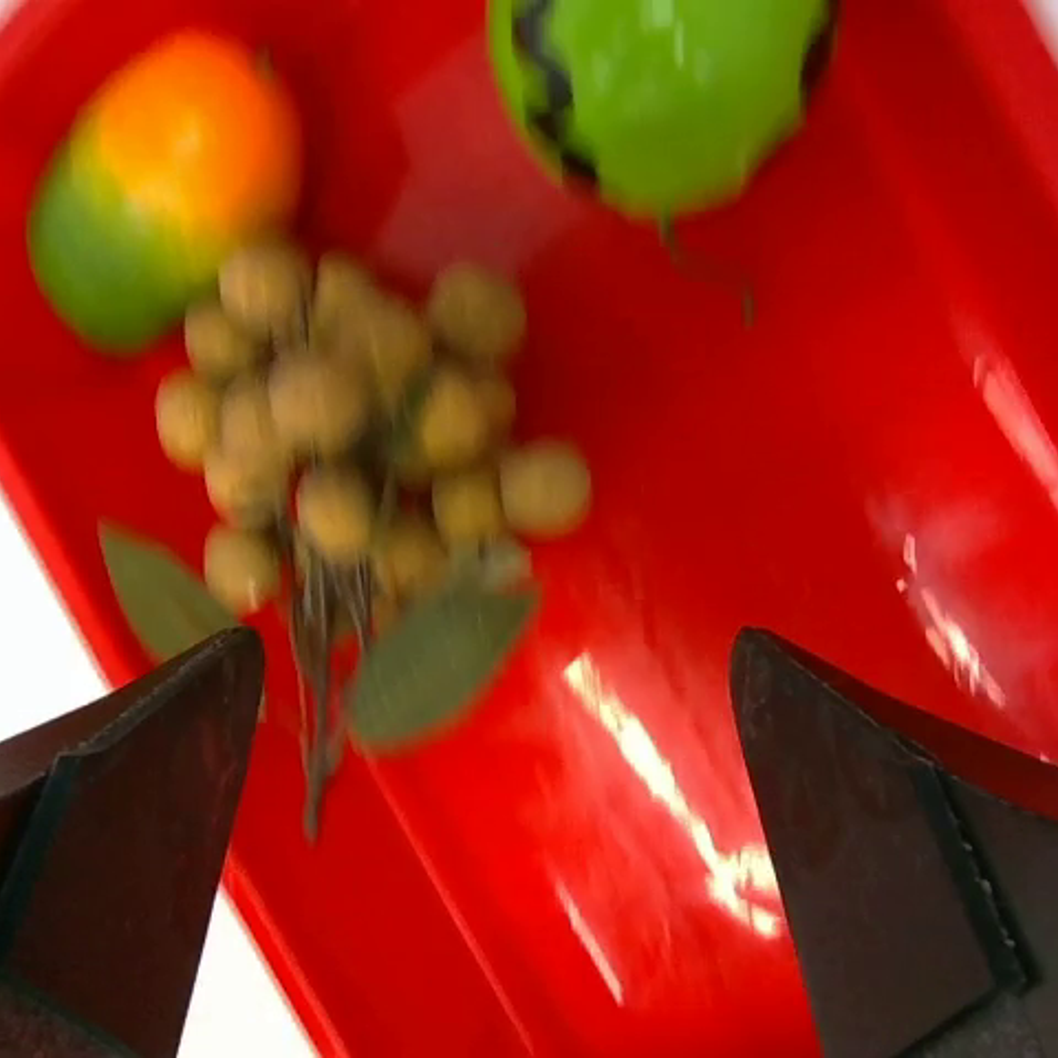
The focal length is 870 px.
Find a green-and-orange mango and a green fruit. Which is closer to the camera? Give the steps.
Green-and-orange mango: pixel (177, 164), depth ≈ 24.6 cm
Green fruit: pixel (657, 100), depth ≈ 18.6 cm
Depths: 18.6 < 24.6
Closer: green fruit
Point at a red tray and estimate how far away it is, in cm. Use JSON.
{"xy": [922, 474], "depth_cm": 24.8}
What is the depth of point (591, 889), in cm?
31.3
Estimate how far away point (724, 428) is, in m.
0.264
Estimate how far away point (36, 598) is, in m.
0.379
